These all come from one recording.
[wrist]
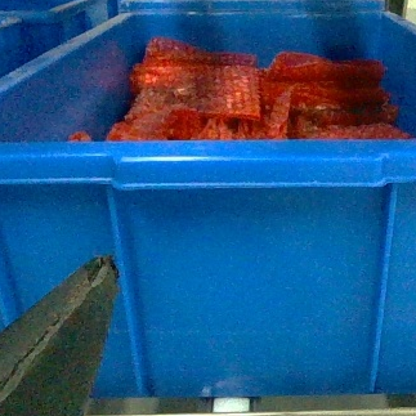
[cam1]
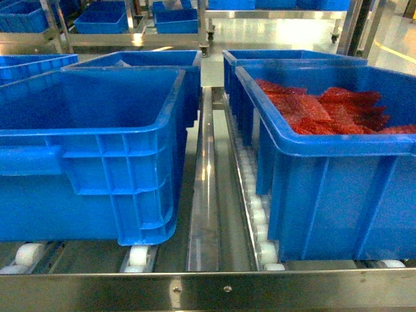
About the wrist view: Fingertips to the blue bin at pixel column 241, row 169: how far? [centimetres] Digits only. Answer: 13
